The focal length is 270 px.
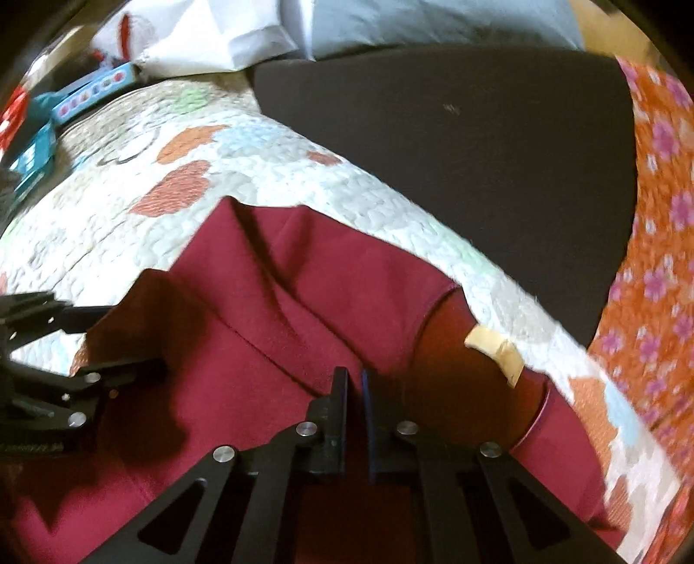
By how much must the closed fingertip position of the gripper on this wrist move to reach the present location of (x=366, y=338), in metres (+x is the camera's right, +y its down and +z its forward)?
(0.009, -0.020, 0.017)

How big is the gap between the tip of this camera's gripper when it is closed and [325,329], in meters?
0.03

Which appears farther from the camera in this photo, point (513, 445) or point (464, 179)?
point (464, 179)

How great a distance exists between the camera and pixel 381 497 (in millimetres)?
93

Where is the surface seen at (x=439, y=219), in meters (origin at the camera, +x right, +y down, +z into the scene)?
(0.095, -0.093, 0.259)

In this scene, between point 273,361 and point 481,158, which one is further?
point 481,158

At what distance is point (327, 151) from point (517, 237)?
242 millimetres

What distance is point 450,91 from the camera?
177 millimetres

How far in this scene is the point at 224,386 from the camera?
4.46 inches

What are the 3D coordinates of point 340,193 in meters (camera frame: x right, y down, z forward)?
(-0.007, -0.106, 0.231)

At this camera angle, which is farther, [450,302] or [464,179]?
[464,179]

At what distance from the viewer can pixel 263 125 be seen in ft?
1.00

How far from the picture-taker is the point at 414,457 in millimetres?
67

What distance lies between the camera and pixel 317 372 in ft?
0.42

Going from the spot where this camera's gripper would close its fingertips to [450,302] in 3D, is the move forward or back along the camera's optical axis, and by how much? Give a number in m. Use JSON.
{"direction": "forward", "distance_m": 0.036}

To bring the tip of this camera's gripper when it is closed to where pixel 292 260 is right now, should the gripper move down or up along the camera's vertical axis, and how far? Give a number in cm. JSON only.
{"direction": "up", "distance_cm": 6.5}

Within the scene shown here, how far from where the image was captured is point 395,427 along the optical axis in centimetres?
7.7

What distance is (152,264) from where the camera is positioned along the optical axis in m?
0.17

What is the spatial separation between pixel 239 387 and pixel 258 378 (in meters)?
0.01

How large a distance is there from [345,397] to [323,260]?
0.09m

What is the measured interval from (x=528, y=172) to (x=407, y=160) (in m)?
0.13

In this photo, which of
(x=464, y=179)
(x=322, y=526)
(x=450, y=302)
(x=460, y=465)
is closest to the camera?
(x=460, y=465)

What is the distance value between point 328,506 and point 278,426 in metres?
0.04

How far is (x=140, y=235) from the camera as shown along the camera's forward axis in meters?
0.18

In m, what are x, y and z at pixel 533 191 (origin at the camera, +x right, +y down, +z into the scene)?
(0.162, -0.102, 0.176)

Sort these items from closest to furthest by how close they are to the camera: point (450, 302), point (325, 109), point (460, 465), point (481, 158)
point (460, 465)
point (450, 302)
point (481, 158)
point (325, 109)

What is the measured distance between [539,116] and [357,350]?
0.24m
